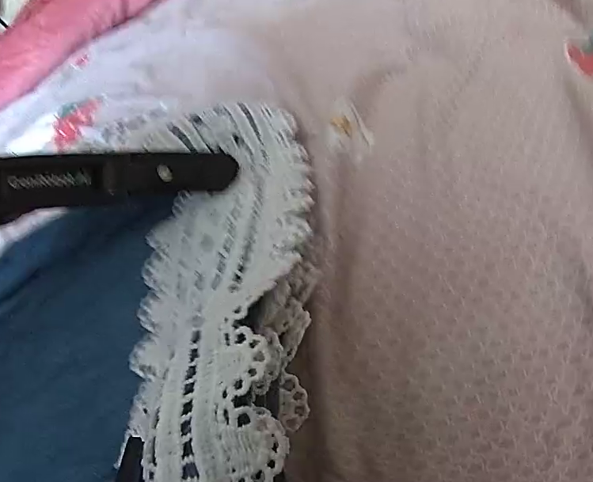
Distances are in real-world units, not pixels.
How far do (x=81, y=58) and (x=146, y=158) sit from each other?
0.59 m

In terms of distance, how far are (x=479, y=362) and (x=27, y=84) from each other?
820 millimetres

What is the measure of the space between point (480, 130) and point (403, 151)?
0.03 metres

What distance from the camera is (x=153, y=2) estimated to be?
26.18 inches

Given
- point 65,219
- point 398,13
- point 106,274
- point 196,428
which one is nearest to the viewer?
point 196,428

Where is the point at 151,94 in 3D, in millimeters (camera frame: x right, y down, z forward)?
(-115, -127, 385)

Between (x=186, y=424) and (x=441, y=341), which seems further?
(x=441, y=341)

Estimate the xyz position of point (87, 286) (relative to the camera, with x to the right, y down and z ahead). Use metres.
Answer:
(-0.093, 0.019, 0.203)

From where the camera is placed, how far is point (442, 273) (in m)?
0.14

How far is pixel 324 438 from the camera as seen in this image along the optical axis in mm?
122

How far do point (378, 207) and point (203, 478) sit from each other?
10.8 cm

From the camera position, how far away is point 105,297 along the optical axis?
0.19 meters

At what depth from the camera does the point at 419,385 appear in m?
0.12

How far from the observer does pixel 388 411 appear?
0.12 m

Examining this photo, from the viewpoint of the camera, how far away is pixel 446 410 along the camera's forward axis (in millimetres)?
114

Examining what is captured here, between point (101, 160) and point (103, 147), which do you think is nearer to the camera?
point (101, 160)

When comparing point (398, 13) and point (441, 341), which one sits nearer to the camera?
point (441, 341)

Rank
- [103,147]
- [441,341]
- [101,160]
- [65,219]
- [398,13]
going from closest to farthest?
[441,341] < [101,160] < [65,219] < [398,13] < [103,147]

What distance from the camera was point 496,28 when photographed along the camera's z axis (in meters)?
0.22

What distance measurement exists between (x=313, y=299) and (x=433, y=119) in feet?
0.30

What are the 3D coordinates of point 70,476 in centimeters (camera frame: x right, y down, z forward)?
(-7.9, 8.2, 14.3)

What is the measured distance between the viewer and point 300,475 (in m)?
0.12

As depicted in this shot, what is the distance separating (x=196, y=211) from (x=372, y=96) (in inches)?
3.89
